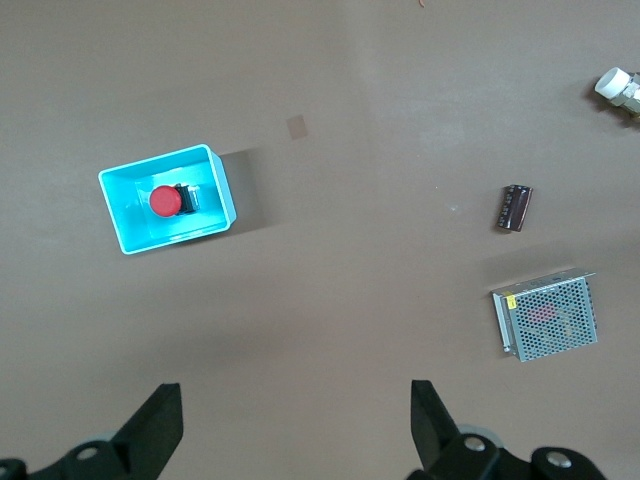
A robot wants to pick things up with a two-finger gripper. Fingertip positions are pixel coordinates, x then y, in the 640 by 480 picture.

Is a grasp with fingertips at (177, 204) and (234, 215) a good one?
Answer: No

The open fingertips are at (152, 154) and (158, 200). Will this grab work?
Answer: No

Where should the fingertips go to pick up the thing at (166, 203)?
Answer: [[171, 177], [176, 223]]

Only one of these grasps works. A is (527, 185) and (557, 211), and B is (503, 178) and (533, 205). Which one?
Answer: B

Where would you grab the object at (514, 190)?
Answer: [[498, 233], [524, 182]]

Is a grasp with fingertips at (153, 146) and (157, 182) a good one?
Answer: Yes

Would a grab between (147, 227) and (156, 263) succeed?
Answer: Yes

